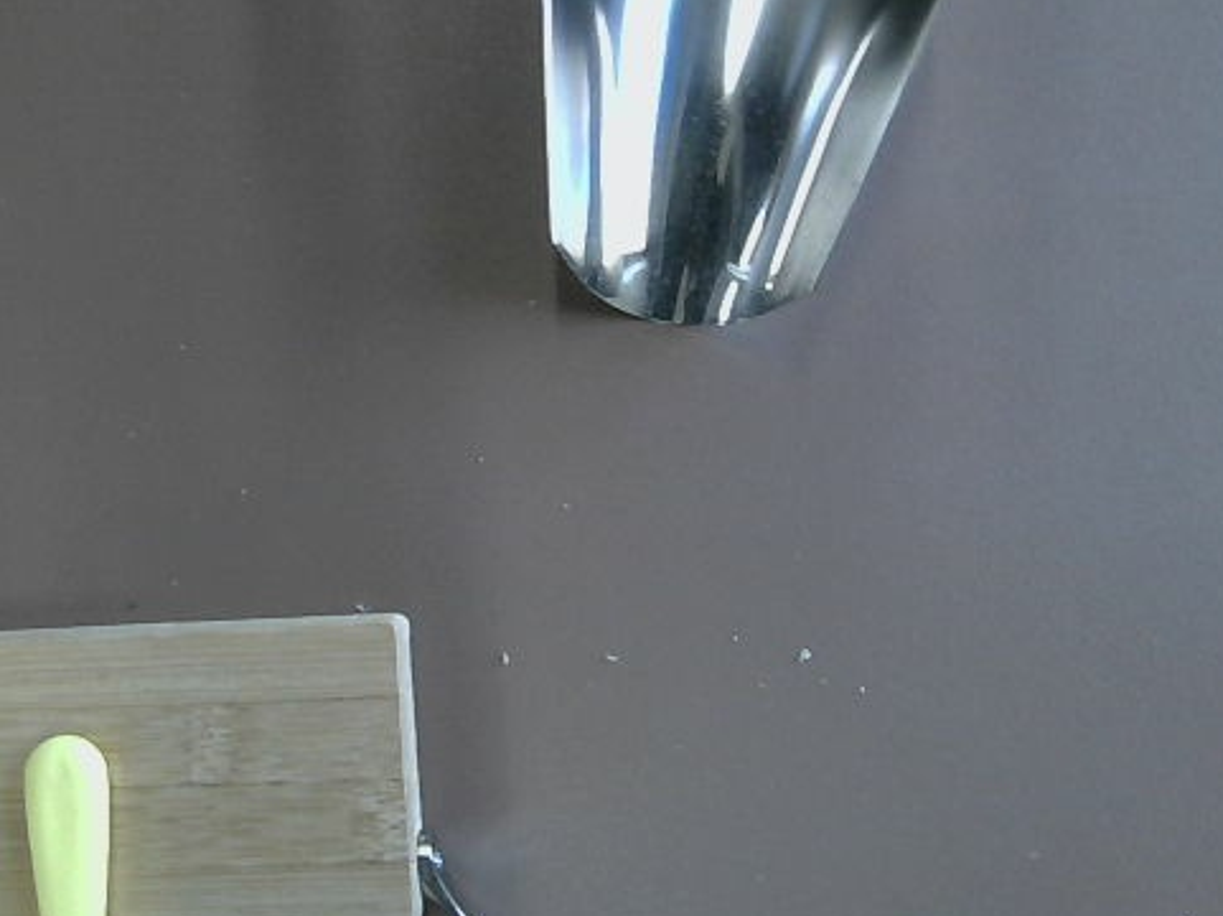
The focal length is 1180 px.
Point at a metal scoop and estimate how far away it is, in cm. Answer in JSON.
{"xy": [731, 34], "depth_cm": 28.7}
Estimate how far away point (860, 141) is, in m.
0.284
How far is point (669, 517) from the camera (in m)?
0.319
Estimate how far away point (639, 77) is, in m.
0.292
